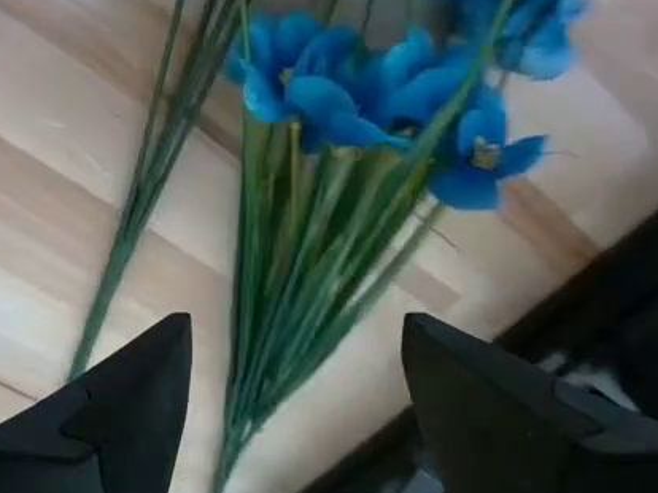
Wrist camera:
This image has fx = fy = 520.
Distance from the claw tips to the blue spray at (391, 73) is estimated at 5.8cm.
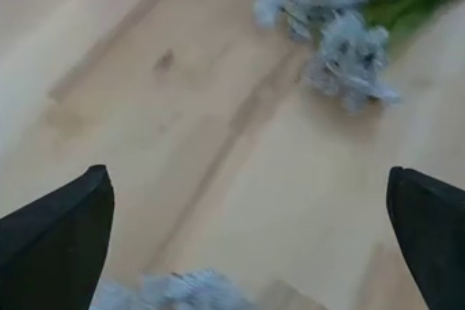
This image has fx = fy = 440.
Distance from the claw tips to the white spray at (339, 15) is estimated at 23.0cm.
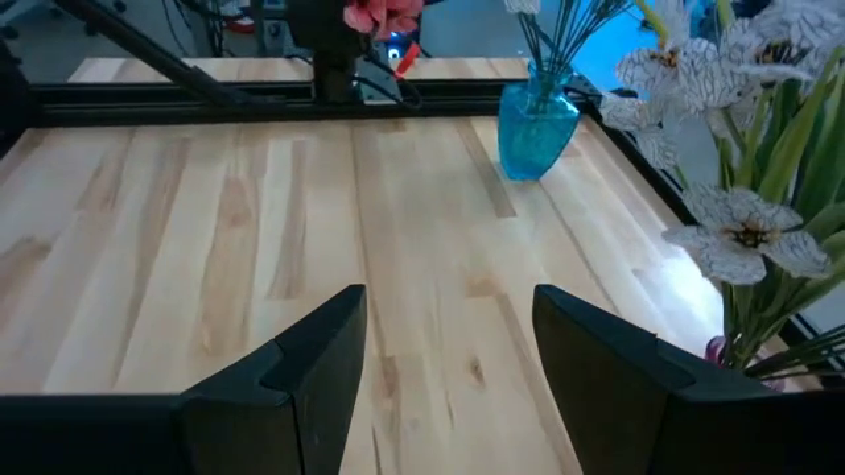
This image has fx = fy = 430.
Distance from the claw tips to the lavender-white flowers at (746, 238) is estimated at 7.8cm.
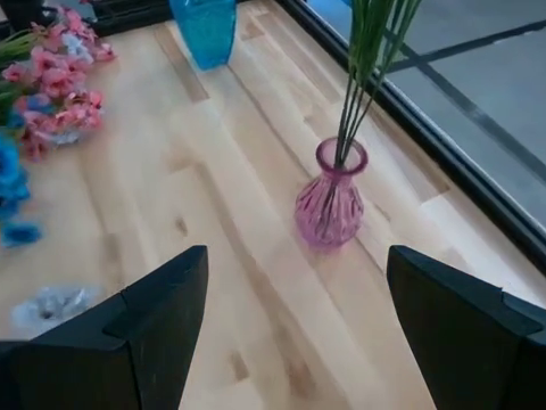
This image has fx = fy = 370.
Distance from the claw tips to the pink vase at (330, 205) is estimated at 18.8cm.
